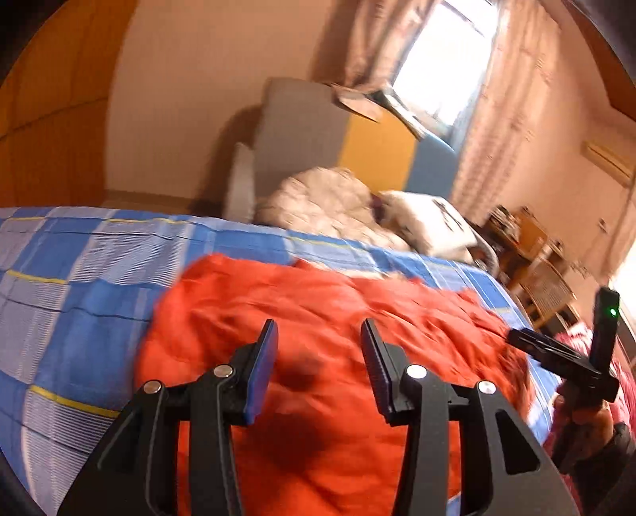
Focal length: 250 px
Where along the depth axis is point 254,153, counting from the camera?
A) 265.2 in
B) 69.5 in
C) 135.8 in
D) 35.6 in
D)
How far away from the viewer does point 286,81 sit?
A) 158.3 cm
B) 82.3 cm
B)
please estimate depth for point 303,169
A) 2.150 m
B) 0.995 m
B)
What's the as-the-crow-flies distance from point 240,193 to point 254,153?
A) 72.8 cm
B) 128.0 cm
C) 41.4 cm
C)
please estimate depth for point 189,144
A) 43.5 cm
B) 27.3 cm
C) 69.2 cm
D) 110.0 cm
D)
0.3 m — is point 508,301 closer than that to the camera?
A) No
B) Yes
A)
